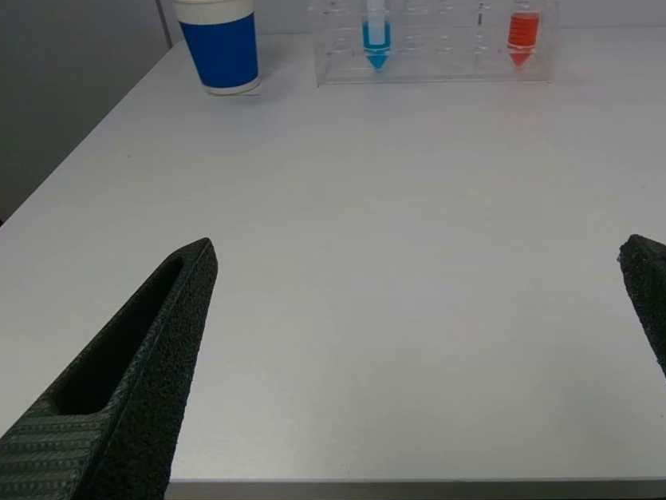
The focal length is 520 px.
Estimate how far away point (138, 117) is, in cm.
48.6
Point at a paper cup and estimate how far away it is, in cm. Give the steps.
Position in the image: (224, 58)
Endpoints: (185, 40), (255, 36)
Span in the image = √((255 - 185)² + (40 - 36)²) = 70 px
Actual span ≈ 6.4 cm
Distance = focal length × actual span / span in the image = 520 × 6.4 / 70 = 47.5 cm
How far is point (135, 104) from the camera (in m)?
0.51
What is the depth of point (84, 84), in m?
0.80
